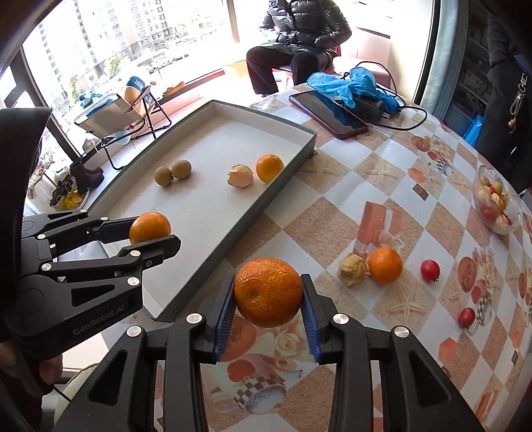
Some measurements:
[INFO] object width the orange at [268, 288] (mm): 35
[INFO] camera-nearest of the glossy red tomato at [429, 266] and the orange at [268, 288]: orange
